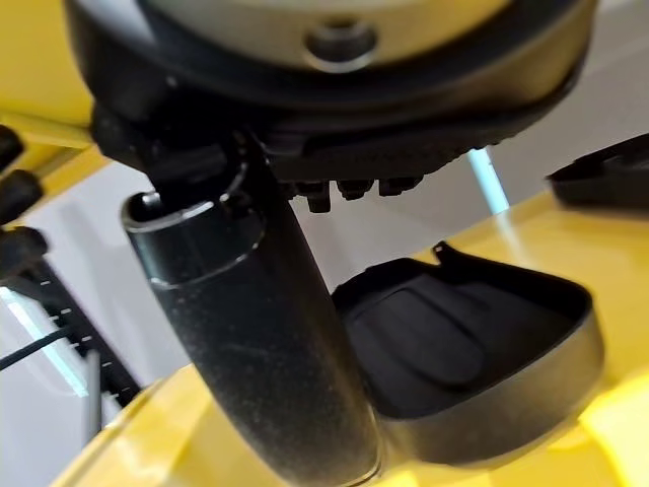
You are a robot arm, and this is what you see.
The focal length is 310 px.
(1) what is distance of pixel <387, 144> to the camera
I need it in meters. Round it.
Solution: approx. 0.06 m
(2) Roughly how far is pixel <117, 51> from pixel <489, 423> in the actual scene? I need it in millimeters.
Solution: approx. 172 mm
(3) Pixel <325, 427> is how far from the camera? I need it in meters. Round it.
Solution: approx. 0.07 m
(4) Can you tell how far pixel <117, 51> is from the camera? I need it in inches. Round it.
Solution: approx. 2 in
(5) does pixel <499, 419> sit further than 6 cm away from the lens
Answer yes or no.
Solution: yes
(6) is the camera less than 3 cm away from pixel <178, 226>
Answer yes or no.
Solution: no
